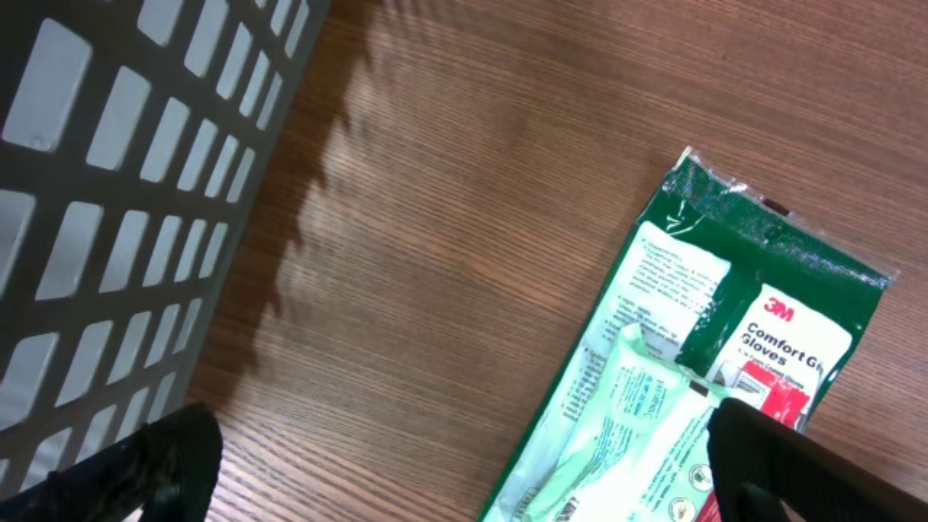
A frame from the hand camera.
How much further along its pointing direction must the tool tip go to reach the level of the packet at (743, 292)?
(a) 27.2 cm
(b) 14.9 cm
(b) 14.9 cm
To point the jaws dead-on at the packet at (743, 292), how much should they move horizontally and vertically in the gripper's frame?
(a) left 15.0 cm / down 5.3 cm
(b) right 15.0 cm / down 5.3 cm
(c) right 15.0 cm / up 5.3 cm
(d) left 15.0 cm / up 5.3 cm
(b) right 15.0 cm / down 5.3 cm
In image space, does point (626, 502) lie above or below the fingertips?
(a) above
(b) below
(b) below
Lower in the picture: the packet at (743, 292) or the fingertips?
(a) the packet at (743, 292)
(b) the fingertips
(b) the fingertips
